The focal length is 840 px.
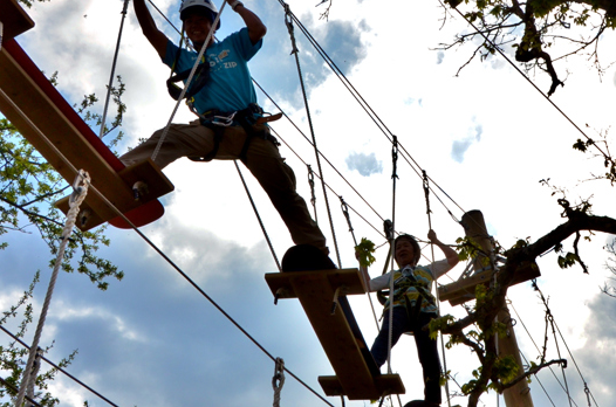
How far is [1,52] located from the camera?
3567 mm

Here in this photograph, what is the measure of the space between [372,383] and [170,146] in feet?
6.74

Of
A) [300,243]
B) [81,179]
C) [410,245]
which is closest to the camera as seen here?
[81,179]

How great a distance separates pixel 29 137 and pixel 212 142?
1082 millimetres

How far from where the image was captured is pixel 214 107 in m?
4.83

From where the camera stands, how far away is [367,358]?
17.4 feet

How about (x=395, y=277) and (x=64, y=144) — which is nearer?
(x=64, y=144)

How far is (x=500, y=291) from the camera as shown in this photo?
533 cm

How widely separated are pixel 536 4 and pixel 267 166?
1794 millimetres

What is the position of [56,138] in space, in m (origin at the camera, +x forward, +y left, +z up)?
(3.82, 1.10, 0.29)

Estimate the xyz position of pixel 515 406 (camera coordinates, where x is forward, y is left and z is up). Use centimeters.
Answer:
(727, -180, -176)

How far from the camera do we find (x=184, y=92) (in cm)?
425

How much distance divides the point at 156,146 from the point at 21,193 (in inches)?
251

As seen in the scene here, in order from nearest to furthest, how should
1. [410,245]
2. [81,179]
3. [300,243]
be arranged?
[81,179] < [300,243] < [410,245]

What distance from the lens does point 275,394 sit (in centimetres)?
476

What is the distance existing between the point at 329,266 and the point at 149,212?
111 cm

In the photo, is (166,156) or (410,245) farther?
(410,245)

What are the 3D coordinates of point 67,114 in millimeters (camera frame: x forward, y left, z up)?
(3744, 1035, 394)

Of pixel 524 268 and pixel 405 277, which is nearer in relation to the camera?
pixel 524 268

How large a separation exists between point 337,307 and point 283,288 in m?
0.35

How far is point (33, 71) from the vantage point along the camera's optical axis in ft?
12.0

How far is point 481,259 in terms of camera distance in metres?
6.75

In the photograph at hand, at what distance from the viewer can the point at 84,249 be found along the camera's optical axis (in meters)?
10.7
